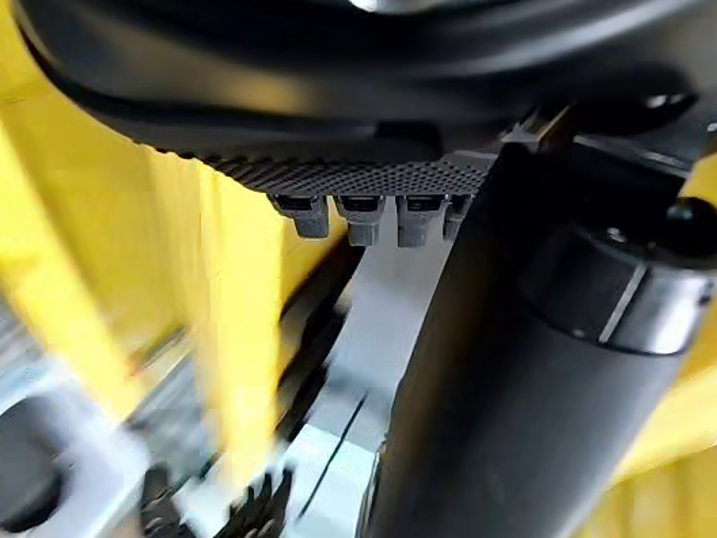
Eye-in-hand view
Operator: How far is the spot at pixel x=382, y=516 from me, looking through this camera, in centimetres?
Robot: 7.9 centimetres
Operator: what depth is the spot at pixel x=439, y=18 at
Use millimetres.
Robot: 40 millimetres
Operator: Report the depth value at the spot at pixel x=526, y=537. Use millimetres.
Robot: 65 millimetres
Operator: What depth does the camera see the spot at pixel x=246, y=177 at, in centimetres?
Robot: 9.3 centimetres
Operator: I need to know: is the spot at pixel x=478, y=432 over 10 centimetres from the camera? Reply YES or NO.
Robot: NO
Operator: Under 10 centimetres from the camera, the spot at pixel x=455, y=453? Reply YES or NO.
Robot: YES
